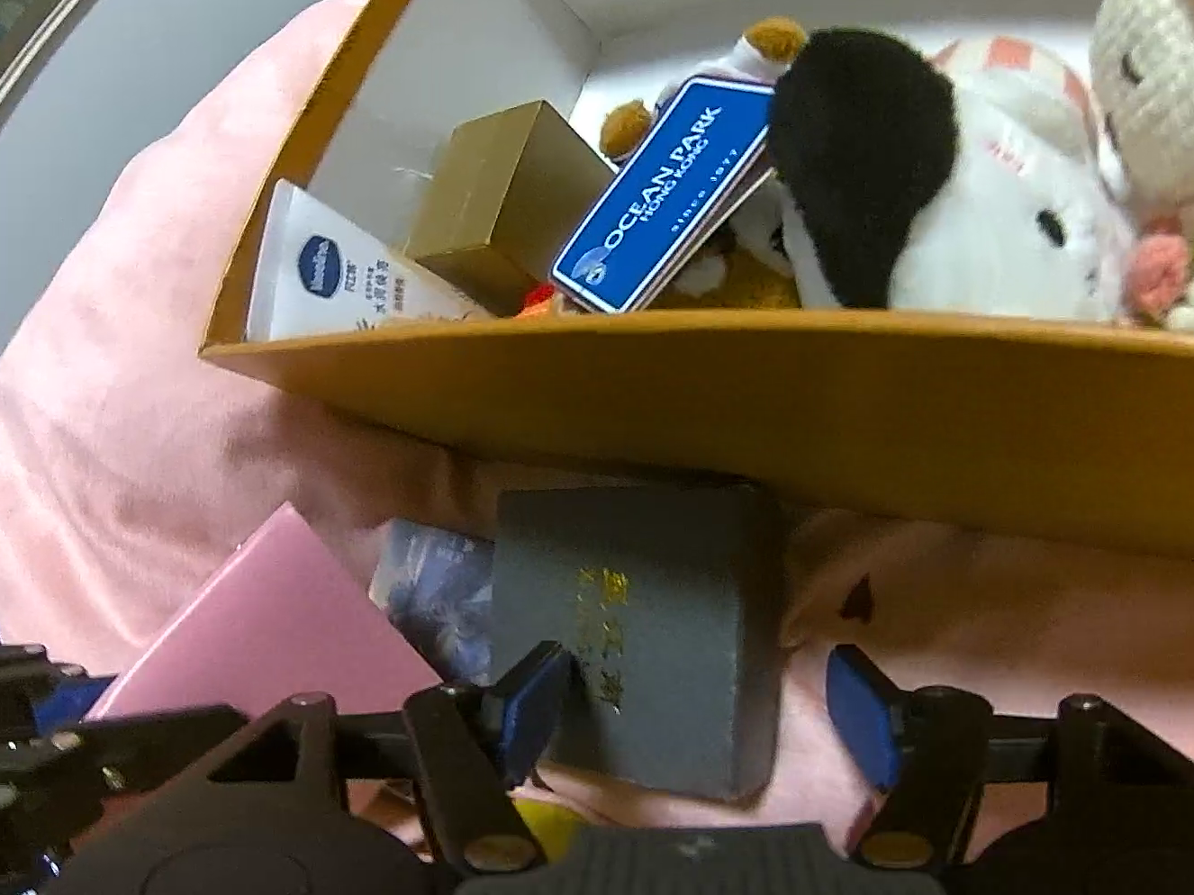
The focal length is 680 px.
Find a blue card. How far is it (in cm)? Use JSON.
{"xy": [668, 197], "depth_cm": 12.9}
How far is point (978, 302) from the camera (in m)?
0.10
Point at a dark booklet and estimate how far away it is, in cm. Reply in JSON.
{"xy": [650, 638], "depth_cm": 15.7}
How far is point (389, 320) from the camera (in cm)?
16.9
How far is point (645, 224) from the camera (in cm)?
13.1
